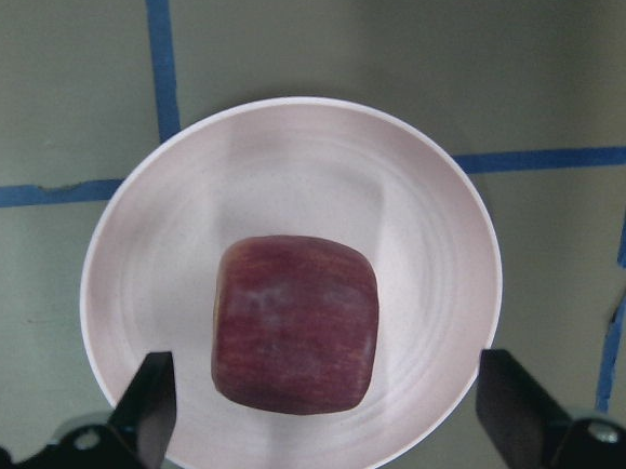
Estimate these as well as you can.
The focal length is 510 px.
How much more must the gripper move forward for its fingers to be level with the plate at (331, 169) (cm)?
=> 9.4
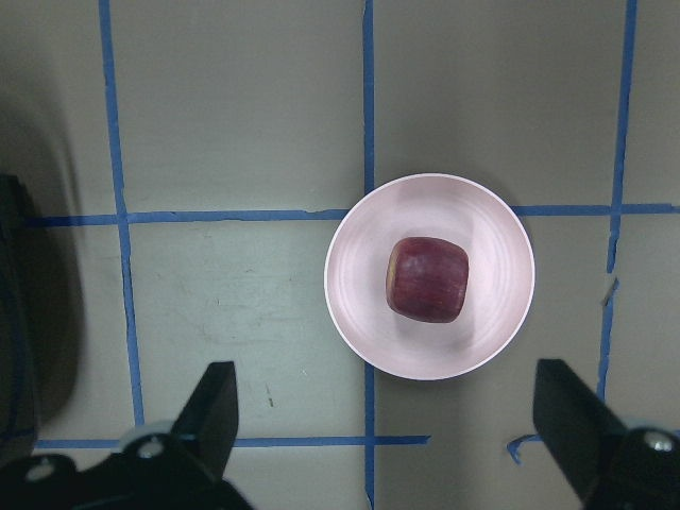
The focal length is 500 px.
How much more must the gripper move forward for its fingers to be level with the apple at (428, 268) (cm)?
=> 25.3
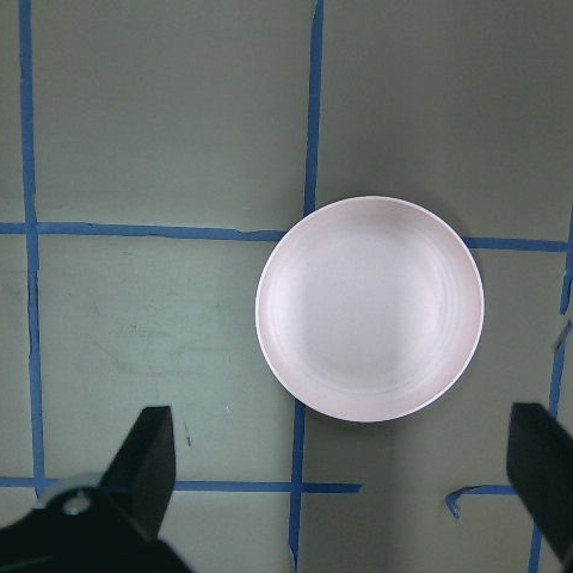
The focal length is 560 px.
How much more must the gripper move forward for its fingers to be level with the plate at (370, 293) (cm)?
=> 34.1
